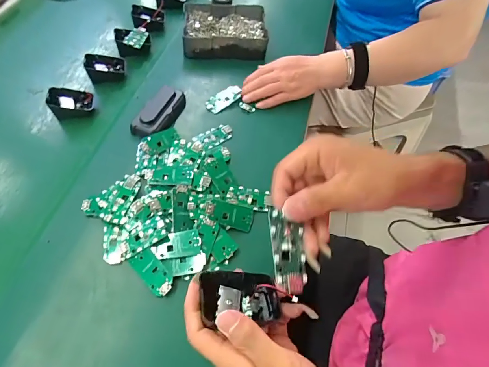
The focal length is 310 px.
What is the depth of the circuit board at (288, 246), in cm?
25.0
